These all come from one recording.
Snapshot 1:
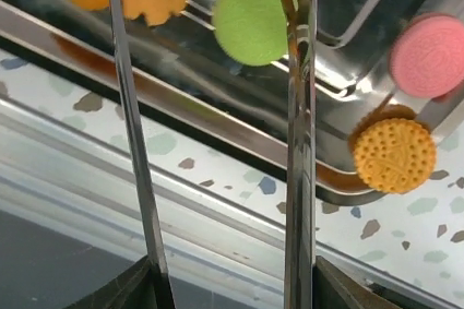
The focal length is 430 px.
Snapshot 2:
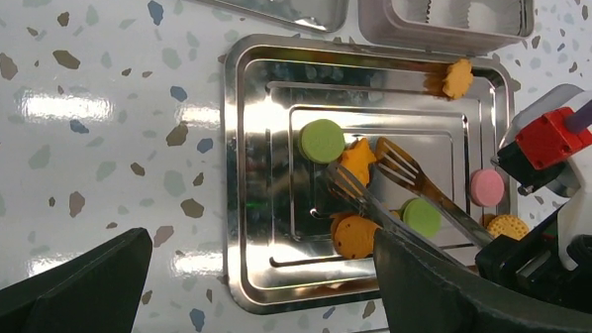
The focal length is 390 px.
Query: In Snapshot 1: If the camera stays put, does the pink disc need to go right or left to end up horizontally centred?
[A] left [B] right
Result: A
